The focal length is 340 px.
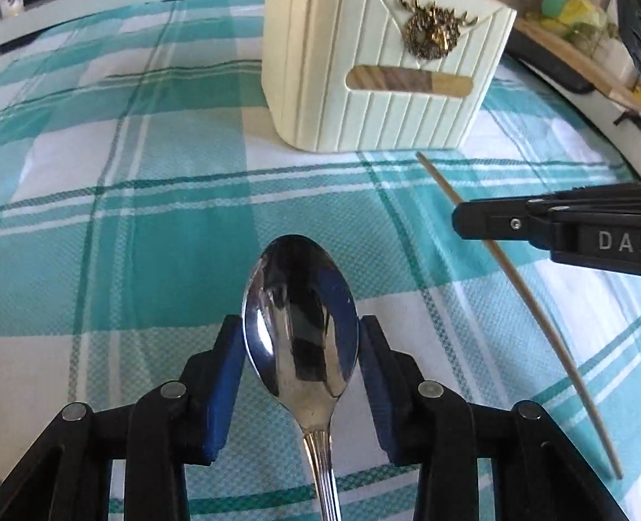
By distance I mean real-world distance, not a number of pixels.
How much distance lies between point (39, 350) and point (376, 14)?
0.788 feet

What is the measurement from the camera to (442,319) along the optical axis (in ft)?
0.529

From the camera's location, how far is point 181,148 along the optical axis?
206 millimetres

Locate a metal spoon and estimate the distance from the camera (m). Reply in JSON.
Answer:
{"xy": [300, 331], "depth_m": 0.106}

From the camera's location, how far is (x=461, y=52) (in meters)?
0.175

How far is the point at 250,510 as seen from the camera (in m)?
0.101

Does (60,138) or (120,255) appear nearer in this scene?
(120,255)

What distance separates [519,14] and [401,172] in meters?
0.885

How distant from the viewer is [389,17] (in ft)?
0.486

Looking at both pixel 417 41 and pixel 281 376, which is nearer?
pixel 281 376

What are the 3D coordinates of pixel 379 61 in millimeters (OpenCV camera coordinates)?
(36, -114, 172)

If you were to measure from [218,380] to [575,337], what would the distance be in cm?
20.2

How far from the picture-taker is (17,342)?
11.5 cm

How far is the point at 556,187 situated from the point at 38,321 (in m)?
0.387

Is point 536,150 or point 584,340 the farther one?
point 536,150

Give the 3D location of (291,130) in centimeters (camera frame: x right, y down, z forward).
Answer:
(-1.8, -8.4, 21.1)

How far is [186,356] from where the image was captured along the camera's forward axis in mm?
133

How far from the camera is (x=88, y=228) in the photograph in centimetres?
15.9

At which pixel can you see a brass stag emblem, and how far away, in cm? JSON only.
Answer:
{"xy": [435, 29], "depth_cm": 15.5}
